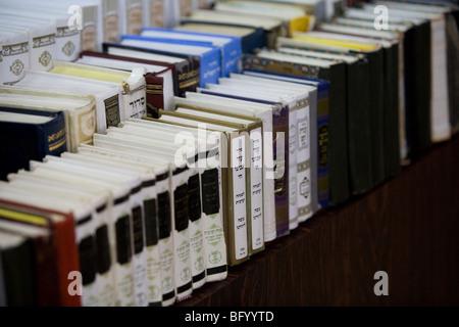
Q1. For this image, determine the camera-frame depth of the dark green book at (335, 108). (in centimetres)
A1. 191 cm

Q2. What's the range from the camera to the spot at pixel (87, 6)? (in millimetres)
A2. 1884 mm

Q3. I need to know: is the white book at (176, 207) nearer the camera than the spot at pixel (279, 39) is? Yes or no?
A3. yes

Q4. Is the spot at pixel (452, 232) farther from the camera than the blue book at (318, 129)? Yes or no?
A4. yes

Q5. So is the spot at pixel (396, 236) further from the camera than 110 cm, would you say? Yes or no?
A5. yes

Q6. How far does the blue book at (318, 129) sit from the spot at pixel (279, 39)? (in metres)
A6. 0.25 m

